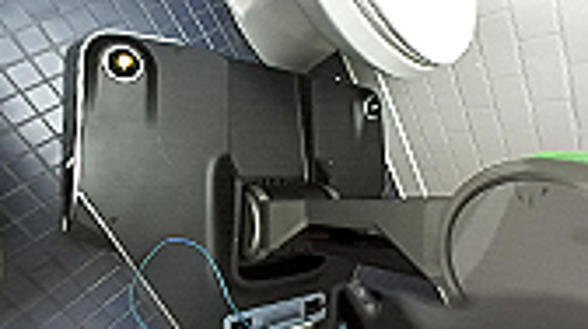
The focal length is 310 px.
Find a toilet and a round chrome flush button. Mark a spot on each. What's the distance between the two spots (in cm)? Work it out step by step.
Toilet: at (407, 36), depth: about 54.4 cm
Round chrome flush button: at (124, 64), depth: about 46.3 cm
Gap in the image plane: about 45.7 cm
Depth gap = 54.4 - 46.3 = 8.1 cm
Straight-line distance = sqrt(gap in the image plane^2 + depth gap^2) = sqrt(45.7^2 + 8.1^2) = 46.4 cm
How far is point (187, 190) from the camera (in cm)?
50.4
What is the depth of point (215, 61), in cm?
55.3
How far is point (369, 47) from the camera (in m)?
0.58
